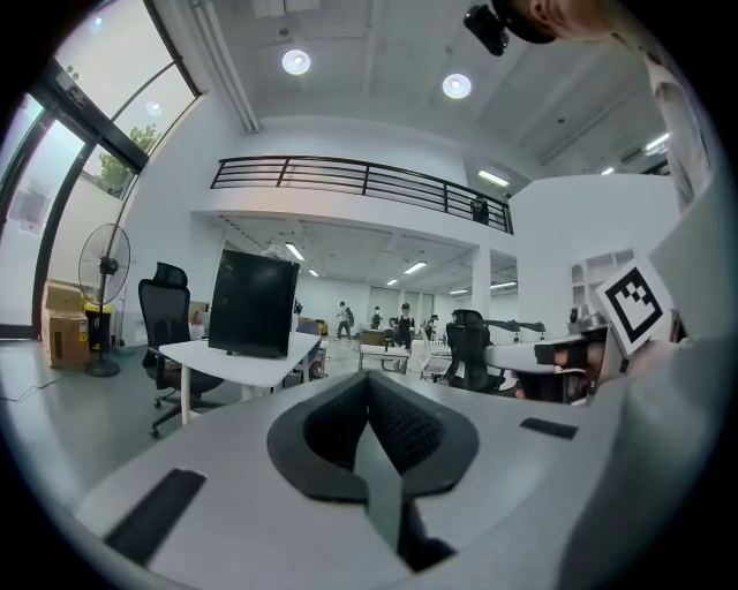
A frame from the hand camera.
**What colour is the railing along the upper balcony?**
The balcony railing is black.

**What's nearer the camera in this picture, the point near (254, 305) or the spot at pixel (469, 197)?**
point near (254, 305)

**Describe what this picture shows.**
A fisheye view from a gripper shows a large, bright workspace with desks, office chairs, a standing fan, several people in the background and a railed balcony above.

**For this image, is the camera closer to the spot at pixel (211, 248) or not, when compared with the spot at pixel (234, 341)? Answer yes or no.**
no

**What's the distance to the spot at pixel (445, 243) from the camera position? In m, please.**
3.41

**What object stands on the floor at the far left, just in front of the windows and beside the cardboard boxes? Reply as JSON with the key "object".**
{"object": "standing fan"}

